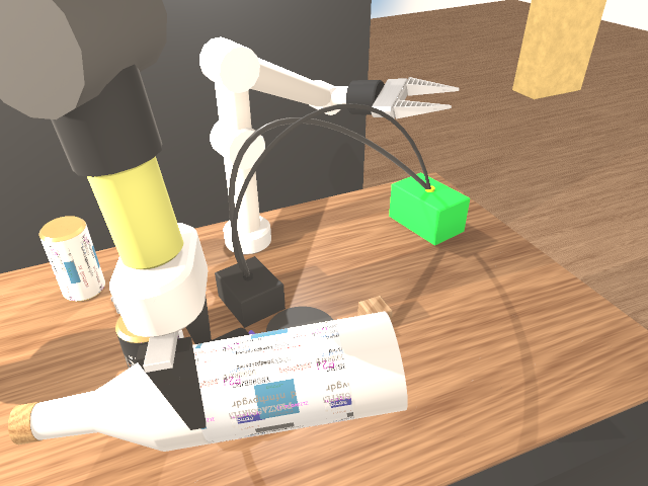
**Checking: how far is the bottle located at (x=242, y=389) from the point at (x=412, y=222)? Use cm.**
61.1

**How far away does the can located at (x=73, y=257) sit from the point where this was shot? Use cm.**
72.4

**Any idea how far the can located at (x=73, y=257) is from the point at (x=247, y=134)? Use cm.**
31.5

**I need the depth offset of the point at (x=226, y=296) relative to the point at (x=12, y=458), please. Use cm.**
18.6

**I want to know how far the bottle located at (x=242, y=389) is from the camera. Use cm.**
35.9

